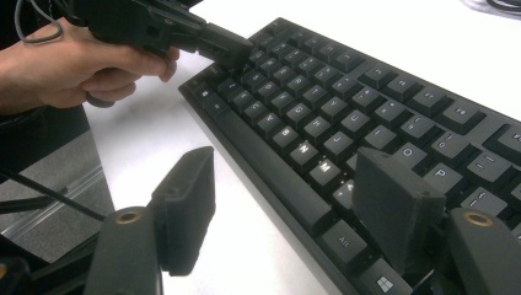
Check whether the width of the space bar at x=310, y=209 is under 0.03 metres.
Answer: yes
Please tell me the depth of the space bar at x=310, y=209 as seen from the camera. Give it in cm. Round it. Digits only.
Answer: 14
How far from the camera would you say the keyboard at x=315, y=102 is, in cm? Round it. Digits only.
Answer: 19
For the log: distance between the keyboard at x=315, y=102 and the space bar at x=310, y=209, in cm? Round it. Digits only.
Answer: 8
